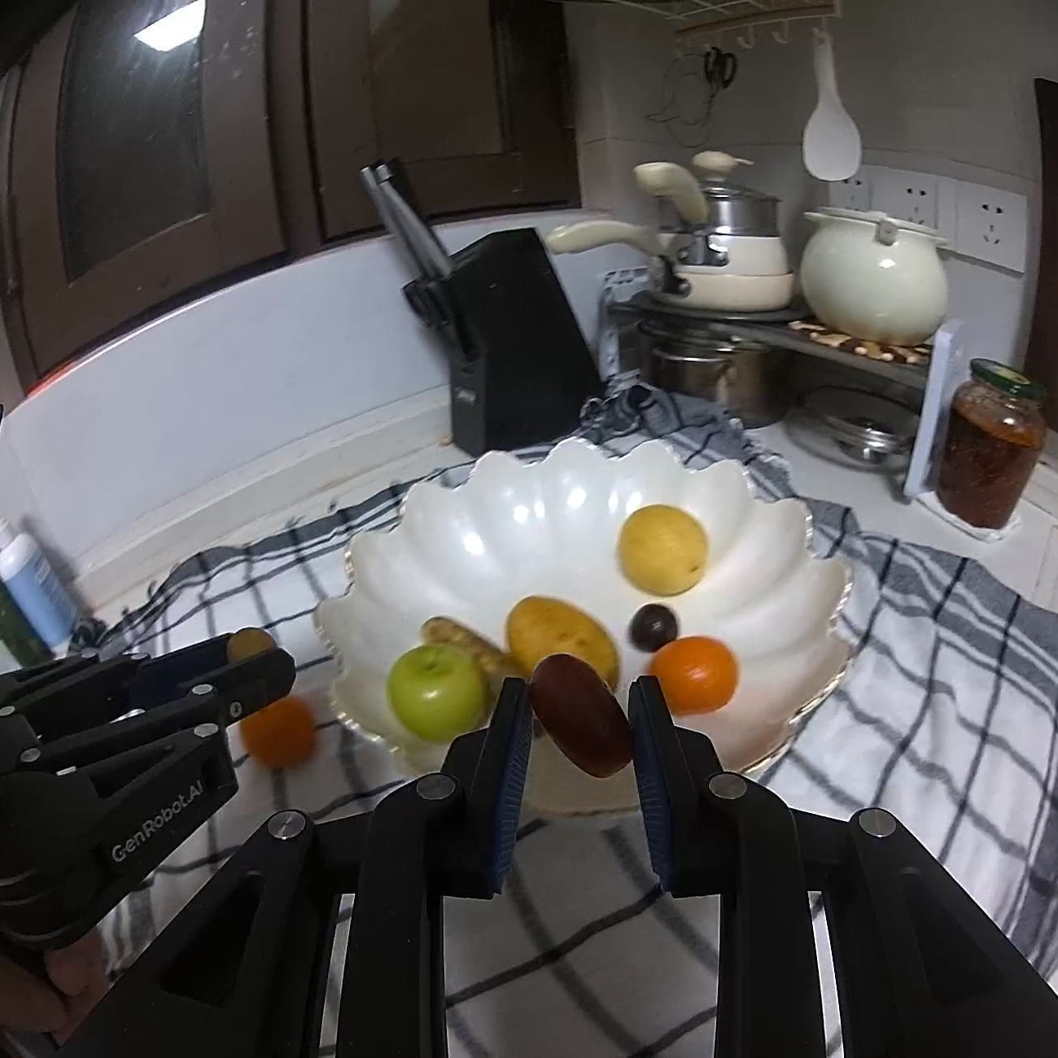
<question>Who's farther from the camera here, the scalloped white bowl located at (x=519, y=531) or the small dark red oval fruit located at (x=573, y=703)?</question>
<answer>the scalloped white bowl</answer>
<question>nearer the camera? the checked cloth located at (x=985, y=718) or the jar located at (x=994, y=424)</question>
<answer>the checked cloth</answer>
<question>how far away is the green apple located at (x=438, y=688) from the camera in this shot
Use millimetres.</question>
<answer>around 220 mm</answer>
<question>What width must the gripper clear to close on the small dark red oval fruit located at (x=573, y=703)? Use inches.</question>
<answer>around 0.7 in</answer>
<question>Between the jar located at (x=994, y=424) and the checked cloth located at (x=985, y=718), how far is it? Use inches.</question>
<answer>around 10.1 in</answer>
